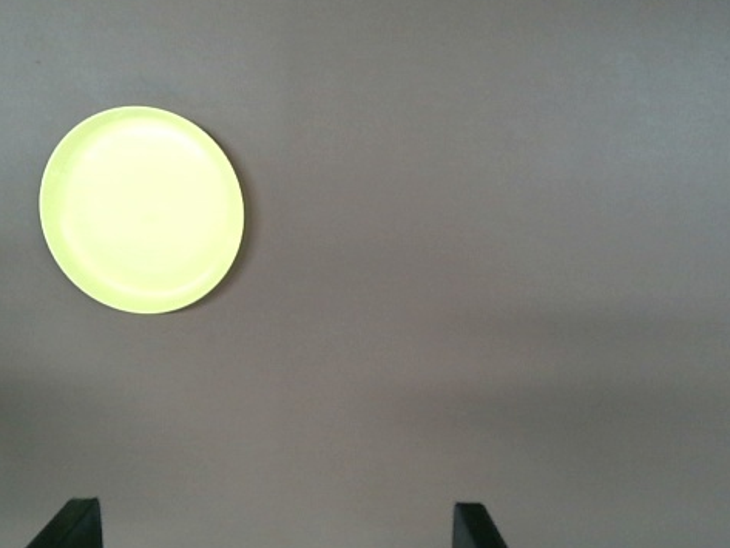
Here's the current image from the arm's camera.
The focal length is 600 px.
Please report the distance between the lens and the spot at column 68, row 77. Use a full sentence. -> Looking through the camera, the spot at column 68, row 77 is about 52.1 cm away.
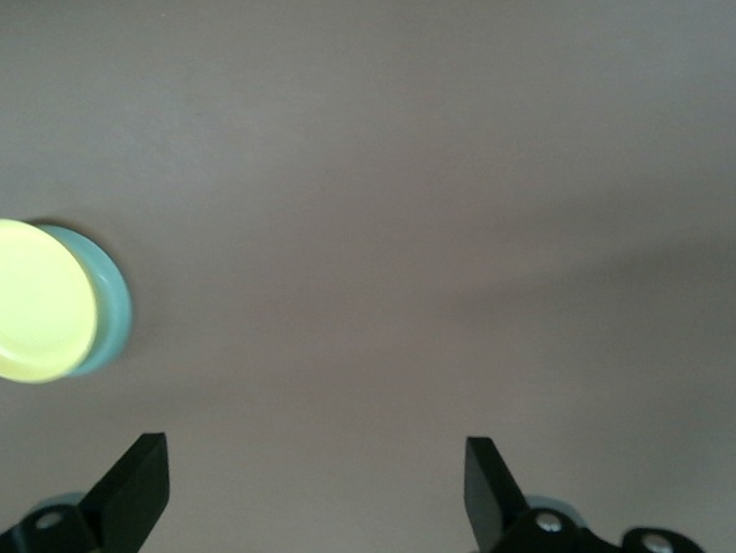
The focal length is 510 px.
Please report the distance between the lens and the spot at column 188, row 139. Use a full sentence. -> Looking through the camera, the spot at column 188, row 139 is about 52.8 cm away.
